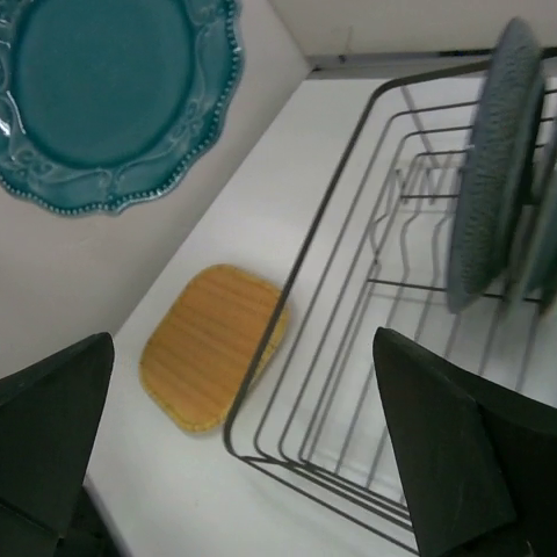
Q1. If every pixel's y were replaced by height minus y, which side would the grey-blue plate near column 510, row 103 land on, right or left?
A1. right

Q2. To push the dark teal plate near column 92, row 103 off the farther of the photo's left and right edges, which side of it do I poke, left or right?
A2. left

